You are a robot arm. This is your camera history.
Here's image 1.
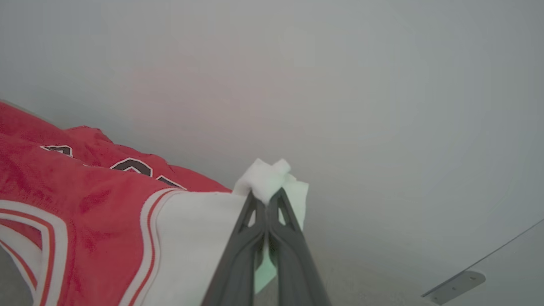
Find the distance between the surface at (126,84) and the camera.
40.3 centimetres or so.
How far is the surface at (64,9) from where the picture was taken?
I'd say 34.3 centimetres.
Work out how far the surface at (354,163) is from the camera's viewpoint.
38.8 centimetres.
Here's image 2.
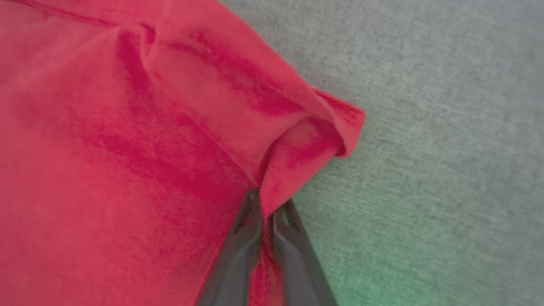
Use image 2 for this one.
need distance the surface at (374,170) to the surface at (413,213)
It's about 2.3 centimetres.
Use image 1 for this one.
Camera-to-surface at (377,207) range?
43.4 centimetres from the camera.
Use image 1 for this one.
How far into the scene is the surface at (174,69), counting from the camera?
The depth is 36.4 centimetres.
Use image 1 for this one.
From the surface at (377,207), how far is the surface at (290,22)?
Best guess: 32.8 centimetres.
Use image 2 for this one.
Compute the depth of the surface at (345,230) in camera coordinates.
10.5 centimetres or so.
